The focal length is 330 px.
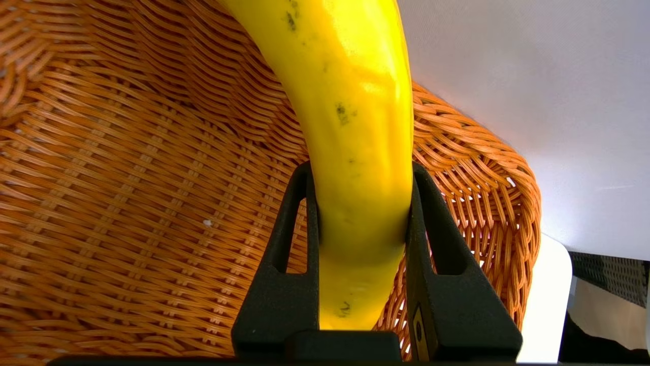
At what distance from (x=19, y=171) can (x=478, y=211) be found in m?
0.23

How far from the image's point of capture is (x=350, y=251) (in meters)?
0.11

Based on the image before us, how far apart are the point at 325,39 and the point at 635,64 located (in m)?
0.11

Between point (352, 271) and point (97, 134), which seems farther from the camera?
point (97, 134)

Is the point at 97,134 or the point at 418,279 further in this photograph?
the point at 97,134

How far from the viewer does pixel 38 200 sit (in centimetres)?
15.3

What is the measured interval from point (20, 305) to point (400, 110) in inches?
7.23

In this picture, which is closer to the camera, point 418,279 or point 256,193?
point 418,279

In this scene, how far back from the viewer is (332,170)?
0.09 m

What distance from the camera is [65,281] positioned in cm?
15.3

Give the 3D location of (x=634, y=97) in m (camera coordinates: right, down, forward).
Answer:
(0.114, -0.033, 0.122)

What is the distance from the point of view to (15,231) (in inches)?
5.77

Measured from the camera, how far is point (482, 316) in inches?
2.63

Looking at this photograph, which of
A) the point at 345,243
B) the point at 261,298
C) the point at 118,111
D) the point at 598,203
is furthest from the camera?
the point at 598,203

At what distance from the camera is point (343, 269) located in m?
0.11

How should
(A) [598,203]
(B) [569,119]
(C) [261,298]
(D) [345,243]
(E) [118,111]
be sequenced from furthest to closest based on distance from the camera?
(A) [598,203], (E) [118,111], (B) [569,119], (D) [345,243], (C) [261,298]

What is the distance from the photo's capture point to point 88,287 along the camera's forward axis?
157 millimetres

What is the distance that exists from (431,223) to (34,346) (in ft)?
0.56

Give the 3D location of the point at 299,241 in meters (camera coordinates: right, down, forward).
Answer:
(-0.017, 0.034, 0.202)

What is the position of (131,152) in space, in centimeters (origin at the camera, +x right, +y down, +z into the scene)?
(-10.2, -1.7, 17.0)

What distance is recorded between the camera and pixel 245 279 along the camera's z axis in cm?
18.9

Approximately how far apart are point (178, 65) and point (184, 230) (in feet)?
0.28

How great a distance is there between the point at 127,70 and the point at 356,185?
14.6cm
